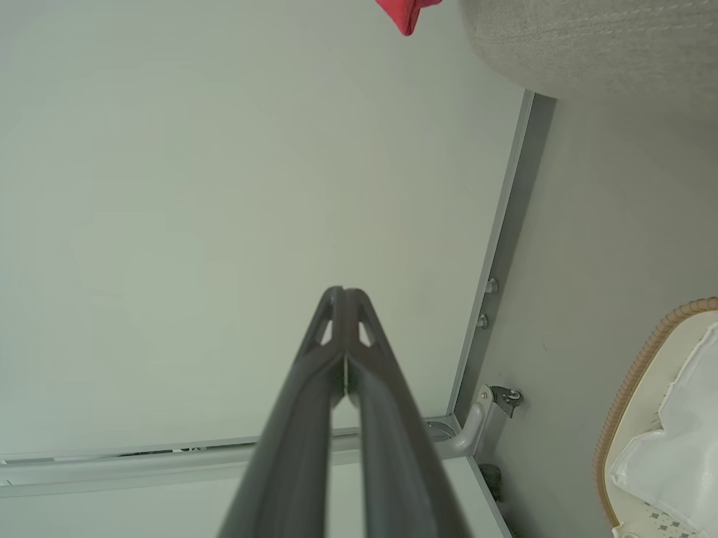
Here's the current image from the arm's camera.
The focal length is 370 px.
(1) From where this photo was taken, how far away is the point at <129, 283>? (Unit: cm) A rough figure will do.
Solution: Its depth is about 71cm.
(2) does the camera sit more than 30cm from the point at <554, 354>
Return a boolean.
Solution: true
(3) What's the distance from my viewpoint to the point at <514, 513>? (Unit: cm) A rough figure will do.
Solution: Around 83cm.
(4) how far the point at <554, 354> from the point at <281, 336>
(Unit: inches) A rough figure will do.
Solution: Somewhere around 22in.
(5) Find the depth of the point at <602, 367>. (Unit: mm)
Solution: It's about 606mm away.
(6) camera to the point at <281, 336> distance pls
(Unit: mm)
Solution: The point at <281, 336> sits about 839mm away.
